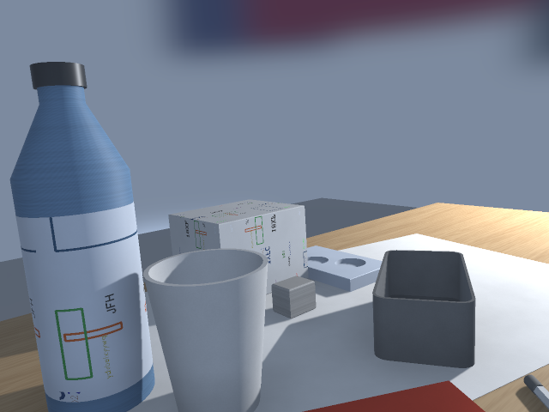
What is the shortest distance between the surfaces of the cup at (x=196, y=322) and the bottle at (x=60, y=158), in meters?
0.013 m
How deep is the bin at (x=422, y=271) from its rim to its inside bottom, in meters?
0.045 m
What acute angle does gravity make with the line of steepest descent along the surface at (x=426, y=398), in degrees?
90 degrees
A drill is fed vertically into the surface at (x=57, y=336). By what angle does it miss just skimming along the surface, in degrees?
0 degrees
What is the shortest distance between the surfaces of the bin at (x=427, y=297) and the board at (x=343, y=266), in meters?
0.037 m
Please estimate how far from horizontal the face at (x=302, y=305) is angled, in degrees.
90 degrees
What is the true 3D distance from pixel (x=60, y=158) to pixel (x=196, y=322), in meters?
0.120 m
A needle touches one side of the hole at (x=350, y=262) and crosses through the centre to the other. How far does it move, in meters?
0.036 m
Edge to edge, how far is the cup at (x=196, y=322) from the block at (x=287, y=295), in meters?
0.097 m
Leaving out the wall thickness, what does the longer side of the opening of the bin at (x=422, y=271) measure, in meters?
0.123 m
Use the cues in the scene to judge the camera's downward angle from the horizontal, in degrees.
9 degrees
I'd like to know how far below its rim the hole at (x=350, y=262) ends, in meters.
0.006 m
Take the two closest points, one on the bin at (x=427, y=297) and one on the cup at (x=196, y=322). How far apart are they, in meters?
0.086 m
